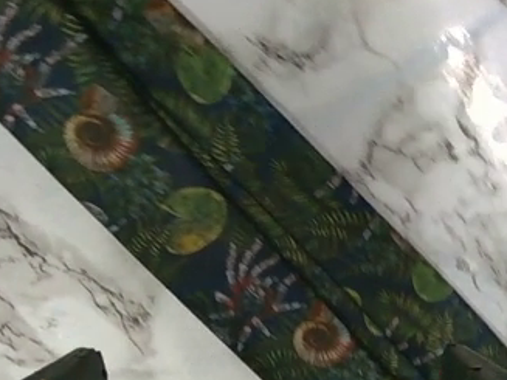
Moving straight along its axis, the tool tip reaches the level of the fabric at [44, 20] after seven centimetres.
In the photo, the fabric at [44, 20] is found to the left of the gripper.
